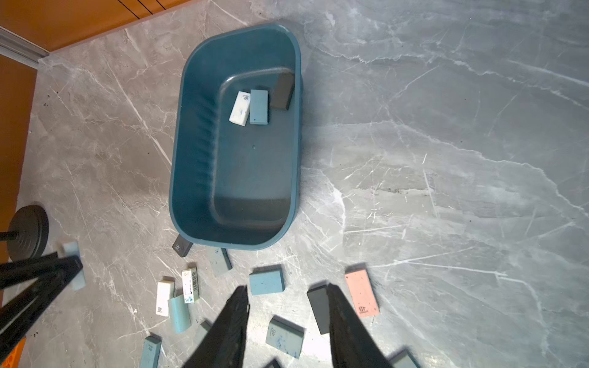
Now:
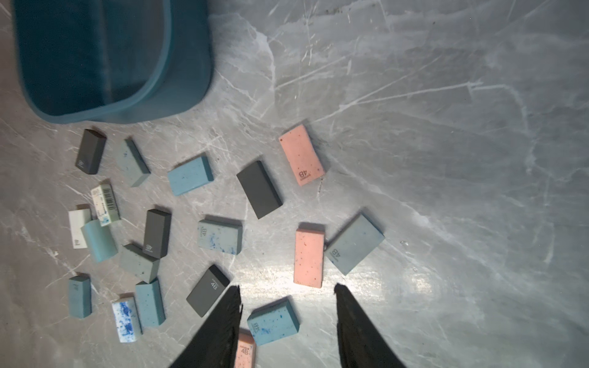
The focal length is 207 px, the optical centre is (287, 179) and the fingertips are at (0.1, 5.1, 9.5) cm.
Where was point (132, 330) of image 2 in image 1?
out of view
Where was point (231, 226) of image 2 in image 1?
[297, 334]
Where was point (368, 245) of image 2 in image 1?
out of view
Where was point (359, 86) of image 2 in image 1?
[411, 250]
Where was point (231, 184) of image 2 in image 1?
[299, 296]
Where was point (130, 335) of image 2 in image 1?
out of view
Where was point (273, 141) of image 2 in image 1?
[338, 271]
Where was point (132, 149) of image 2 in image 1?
[223, 249]
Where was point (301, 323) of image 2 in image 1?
out of view
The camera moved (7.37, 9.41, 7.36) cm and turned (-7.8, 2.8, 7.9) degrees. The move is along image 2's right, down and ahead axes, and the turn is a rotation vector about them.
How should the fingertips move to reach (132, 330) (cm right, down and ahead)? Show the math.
Match in image 1: out of view, so can't triangulate
Estimated depth ≈ 23.6 cm
Right of the camera ≈ -17.7 cm
Down from the camera ≈ 16.1 cm
Offset = (right, down, depth) − fingertips = (-17.7, 16.1, 23.6) − (0.1, 5.1, 9.5) = (-17.8, 11.0, 14.1) cm
Between the fingers? no
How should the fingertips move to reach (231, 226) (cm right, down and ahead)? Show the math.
Match in image 1: (297, 334)
Lens distortion: small
Without the rotation = (297, 334) rotated by (7.8, -2.8, -7.9) degrees = (304, 292)
Parallax in x = 304 − 231 = 73 px
Pixels from centre = 304 − 287 = 17 px
Depth = (focal length × move right − pixels from centre × move ahead) ÷ parallax = (207 × 7.37 − 17 × 7.36) ÷ 73 = (1525.59 − 125.12) ÷ 73 = 1400.47 ÷ 73 = 19.2 cm
Right of the camera ≈ -5.2 cm
Down from the camera ≈ 4.1 cm
Offset = (right, down, depth) − fingertips = (-5.2, 4.1, 19.2) − (0.1, 5.1, 9.5) = (-5.3, -1.0, 9.7) cm
Between the fingers? no
